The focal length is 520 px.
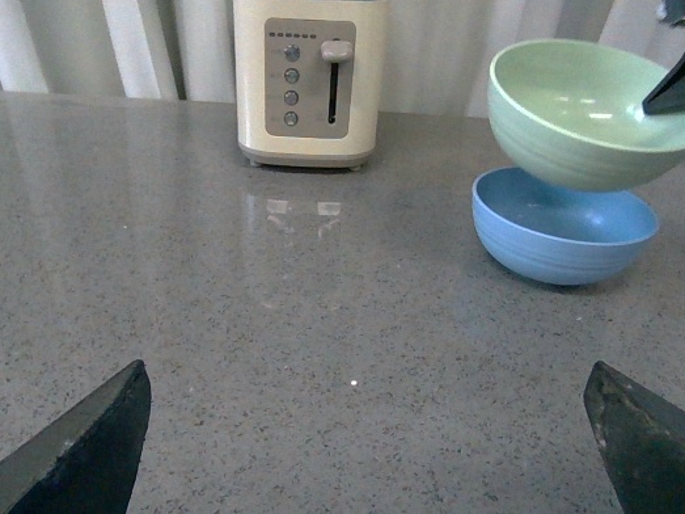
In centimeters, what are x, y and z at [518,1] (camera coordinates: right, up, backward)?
(23.1, 33.6, -70.8)

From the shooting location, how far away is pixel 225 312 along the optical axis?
0.367 m

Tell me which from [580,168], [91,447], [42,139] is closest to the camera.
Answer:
[91,447]

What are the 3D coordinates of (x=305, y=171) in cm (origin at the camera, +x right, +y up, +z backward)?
(-4.2, 9.7, -59.3)

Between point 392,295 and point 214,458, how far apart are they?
0.612ft

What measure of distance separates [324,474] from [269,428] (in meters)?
0.041

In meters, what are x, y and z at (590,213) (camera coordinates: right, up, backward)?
(0.220, 0.039, -0.477)

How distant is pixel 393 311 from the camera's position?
38.2 centimetres

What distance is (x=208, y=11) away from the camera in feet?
2.380

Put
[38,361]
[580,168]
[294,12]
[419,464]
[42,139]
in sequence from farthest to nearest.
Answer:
[42,139] → [294,12] → [580,168] → [38,361] → [419,464]

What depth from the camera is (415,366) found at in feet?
1.101

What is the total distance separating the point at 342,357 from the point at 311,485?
0.097 m

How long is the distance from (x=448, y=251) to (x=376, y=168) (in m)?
0.188

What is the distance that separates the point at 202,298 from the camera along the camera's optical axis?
0.380 meters

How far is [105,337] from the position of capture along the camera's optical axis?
33.6 centimetres

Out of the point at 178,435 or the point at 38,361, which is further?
the point at 38,361

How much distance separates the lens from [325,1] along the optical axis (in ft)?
1.596

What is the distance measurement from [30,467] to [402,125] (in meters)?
0.733

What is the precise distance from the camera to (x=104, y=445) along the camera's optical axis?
78mm

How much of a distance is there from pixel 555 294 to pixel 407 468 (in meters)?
0.213

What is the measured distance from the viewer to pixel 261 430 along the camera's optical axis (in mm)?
281

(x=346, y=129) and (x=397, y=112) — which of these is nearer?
(x=346, y=129)

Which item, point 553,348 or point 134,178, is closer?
point 553,348
